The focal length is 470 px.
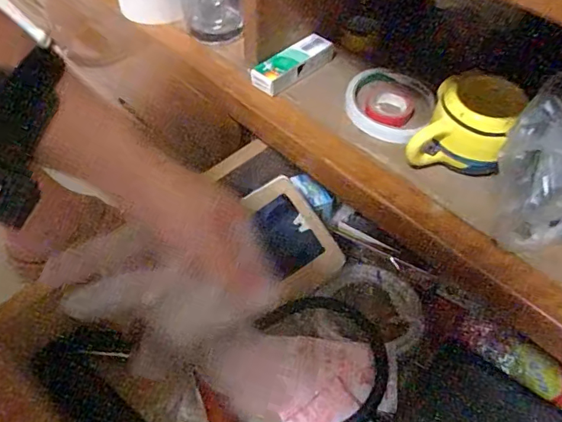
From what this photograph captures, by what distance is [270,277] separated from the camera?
0.482m

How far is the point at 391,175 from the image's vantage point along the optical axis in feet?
1.337

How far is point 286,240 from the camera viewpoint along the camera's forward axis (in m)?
0.477

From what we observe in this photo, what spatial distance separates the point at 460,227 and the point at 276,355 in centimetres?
21.0

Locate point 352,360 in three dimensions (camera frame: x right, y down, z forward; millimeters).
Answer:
(66, 138, 438)

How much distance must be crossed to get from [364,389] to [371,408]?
0.017 meters

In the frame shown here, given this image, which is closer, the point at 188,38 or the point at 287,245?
the point at 287,245

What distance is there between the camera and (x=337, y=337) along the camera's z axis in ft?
1.482

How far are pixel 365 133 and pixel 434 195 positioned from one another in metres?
0.088

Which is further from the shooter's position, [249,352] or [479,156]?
[249,352]

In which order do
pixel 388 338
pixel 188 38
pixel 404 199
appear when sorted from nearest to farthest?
pixel 404 199 → pixel 388 338 → pixel 188 38

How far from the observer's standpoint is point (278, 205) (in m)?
0.468

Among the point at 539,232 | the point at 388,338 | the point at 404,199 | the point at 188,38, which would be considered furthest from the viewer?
the point at 188,38

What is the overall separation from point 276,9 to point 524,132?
26.9 cm

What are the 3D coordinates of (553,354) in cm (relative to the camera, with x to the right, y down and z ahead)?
(25.9, 13.6, 45.0)

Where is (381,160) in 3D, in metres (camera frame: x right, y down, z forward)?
(0.089, -0.044, 0.417)

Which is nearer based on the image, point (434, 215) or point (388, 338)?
point (434, 215)

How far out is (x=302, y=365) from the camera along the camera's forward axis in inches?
17.54

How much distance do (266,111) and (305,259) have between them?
0.153m

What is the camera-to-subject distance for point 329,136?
435mm

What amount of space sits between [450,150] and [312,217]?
149 millimetres

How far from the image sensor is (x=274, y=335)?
1.523 ft

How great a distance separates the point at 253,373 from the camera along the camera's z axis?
456 millimetres
